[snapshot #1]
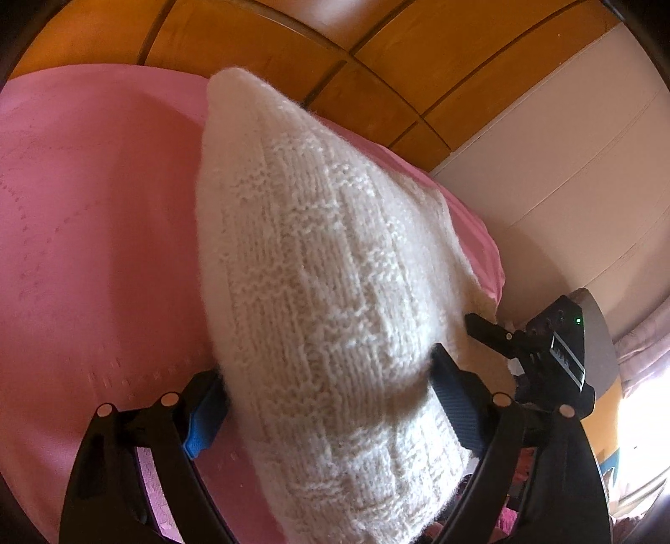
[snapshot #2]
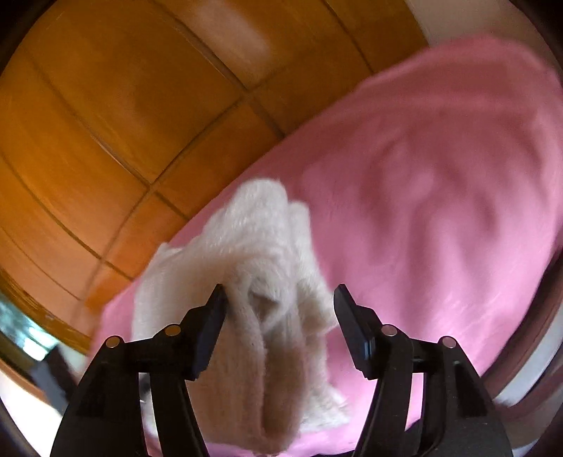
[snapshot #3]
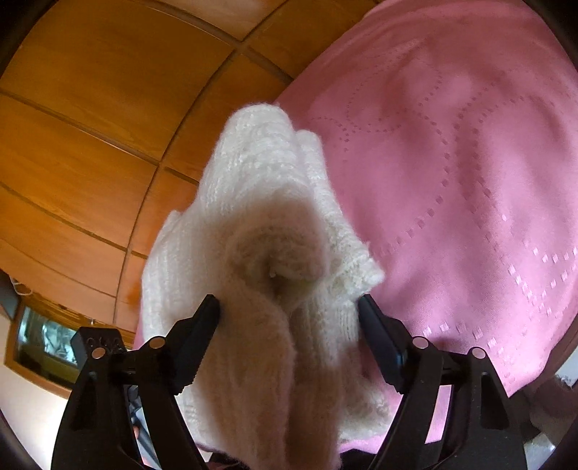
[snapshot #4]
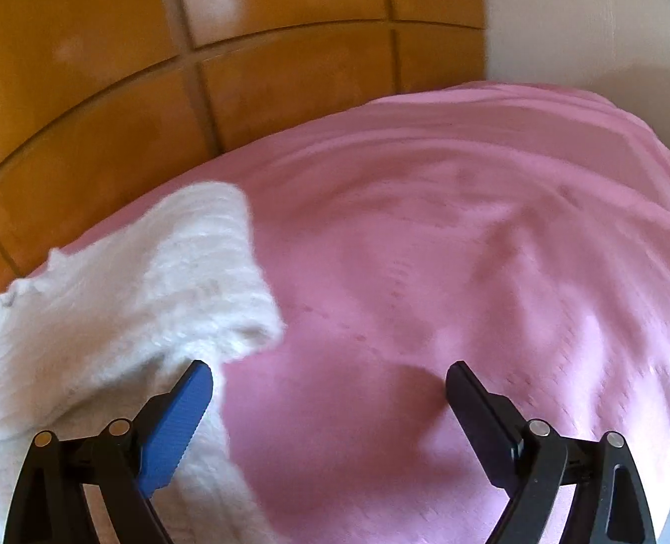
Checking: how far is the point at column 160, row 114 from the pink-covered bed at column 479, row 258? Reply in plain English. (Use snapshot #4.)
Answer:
419 mm
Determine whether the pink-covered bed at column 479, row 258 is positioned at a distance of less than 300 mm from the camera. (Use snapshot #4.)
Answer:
Yep.
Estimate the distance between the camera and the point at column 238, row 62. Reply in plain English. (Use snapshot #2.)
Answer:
About 426 mm from the camera.
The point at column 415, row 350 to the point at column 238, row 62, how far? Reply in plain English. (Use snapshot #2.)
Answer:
Roughly 632 mm in a straight line.
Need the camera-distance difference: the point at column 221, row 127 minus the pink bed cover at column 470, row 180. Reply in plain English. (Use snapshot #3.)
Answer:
Roughly 423 mm farther from the camera.
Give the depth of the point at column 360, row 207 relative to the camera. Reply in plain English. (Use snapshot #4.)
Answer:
207 mm, roughly.
